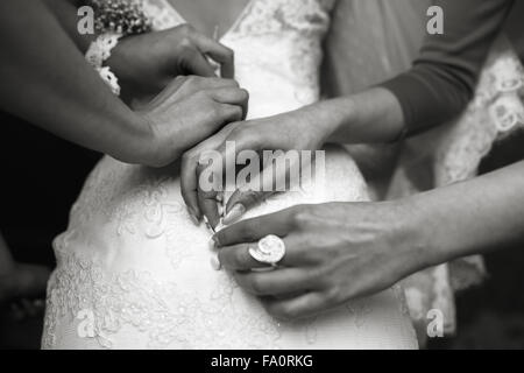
0.67 inches wide hole, the white ring at (x=269, y=250) pass or not
Yes or no?
No
Work out how far the bracelet at (x=101, y=56) is from the camera's viewpoint. Roughly is fine.
31 inches
Would the bracelet at (x=101, y=56) make it through a 2 inches-wide passage? Yes or no?
Yes
